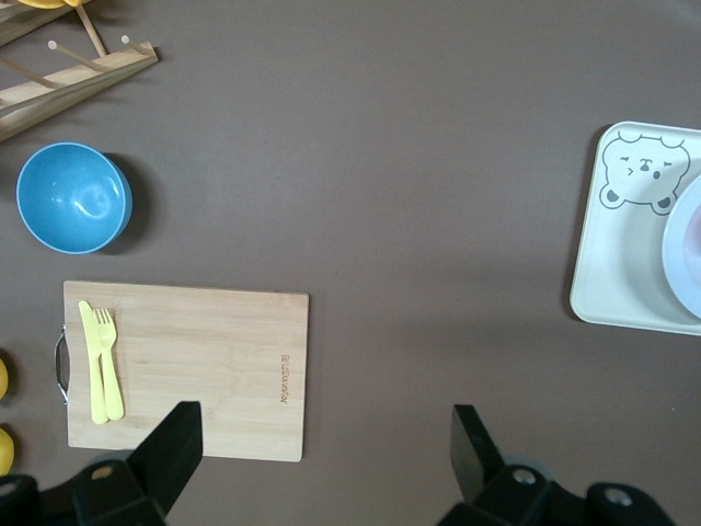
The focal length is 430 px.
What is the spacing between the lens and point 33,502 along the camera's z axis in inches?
3.92

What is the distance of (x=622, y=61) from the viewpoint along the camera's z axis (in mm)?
545

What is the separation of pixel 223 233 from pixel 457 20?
1.351 ft

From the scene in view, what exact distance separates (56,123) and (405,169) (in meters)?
0.47

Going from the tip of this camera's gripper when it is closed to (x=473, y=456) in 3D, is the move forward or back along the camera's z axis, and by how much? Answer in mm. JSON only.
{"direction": "back", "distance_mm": 43}

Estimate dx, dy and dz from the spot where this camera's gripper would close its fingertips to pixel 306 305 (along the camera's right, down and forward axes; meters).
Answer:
(-0.053, -0.012, 0.404)

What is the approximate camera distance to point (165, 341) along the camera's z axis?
576 mm

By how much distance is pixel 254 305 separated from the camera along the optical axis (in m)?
0.57

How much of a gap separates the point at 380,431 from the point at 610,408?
12.87 inches

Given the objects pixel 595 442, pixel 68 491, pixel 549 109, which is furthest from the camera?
pixel 595 442

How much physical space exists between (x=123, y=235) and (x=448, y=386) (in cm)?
49.3

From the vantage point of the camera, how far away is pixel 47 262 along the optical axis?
578 millimetres

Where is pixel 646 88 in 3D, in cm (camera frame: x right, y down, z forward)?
(38.2, -23.4, 54.9)

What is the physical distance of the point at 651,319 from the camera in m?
0.58

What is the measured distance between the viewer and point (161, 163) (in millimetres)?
562

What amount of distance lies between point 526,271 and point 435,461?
29.9 centimetres

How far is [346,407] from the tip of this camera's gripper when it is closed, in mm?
453

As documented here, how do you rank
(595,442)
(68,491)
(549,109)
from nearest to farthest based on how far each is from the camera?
(68,491) → (549,109) → (595,442)

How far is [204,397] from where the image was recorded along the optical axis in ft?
1.92

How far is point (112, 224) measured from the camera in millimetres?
552

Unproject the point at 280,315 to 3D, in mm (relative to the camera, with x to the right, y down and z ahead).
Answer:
(-98, 63, 570)

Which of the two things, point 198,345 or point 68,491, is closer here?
point 68,491

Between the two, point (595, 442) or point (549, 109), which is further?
point (595, 442)

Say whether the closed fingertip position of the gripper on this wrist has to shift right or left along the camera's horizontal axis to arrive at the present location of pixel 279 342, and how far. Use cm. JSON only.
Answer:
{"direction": "left", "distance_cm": 9.0}

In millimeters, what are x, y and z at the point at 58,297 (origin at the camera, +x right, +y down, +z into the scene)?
(-409, 41, 583)

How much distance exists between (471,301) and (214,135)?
411 mm
